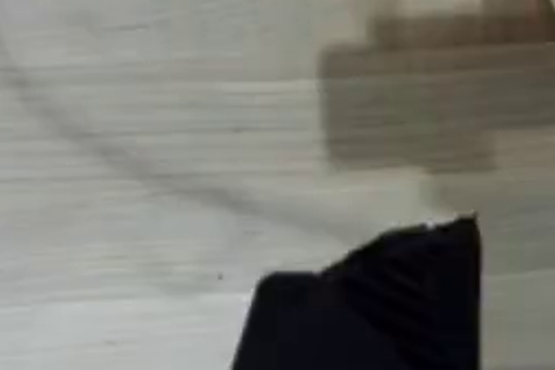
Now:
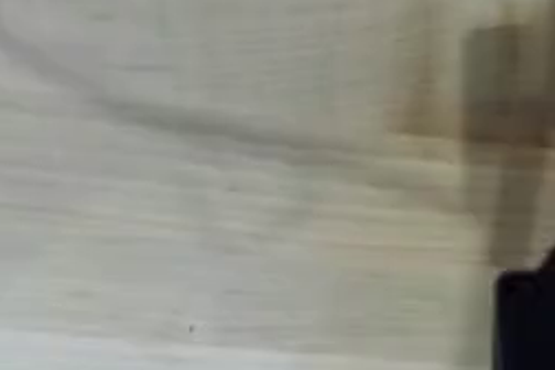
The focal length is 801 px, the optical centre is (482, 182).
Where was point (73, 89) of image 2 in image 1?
[78, 57]
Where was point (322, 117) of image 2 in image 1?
[303, 48]
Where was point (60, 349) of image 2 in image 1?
[104, 317]
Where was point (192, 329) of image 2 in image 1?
[221, 278]
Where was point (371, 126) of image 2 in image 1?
[349, 49]
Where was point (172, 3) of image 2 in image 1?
out of view
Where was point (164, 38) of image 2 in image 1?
out of view
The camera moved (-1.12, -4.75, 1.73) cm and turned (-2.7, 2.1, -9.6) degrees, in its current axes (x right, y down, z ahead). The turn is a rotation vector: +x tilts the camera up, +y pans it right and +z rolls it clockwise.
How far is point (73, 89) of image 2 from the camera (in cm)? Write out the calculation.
Same point in image 1: (78, 57)
Lens distortion: small
Without the rotation = (78, 57) rotated by (2.7, -2.1, 9.6) degrees = (67, -55)
Shift in y = -55 - 89 = -144 px
Pixels from centre = -55 - 182 = -237 px
Depth = (focal length * move down - pixels from centre * move ahead) / shift = (801 * (-4.75) - (-237) * 1.73) / (-144) = (-3804.75 - (-410.01)) / (-144) = -3394.74 / (-144) = 23.6 cm
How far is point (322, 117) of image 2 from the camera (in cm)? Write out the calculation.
Same point in image 1: (303, 48)
Lens distortion: small
Without the rotation = (303, 48) rotated by (2.7, -2.1, 9.6) degrees = (299, -23)
Shift in y = -23 - 117 = -140 px
Pixels from centre = -23 - 182 = -205 px
Depth = (focal length * move down - pixels from centre * move ahead) / shift = (801 * (-4.75) - (-205) * 1.73) / (-140) = (-3804.75 - (-354.65)) / (-140) = -3450.1 / (-140) = 24.6 cm
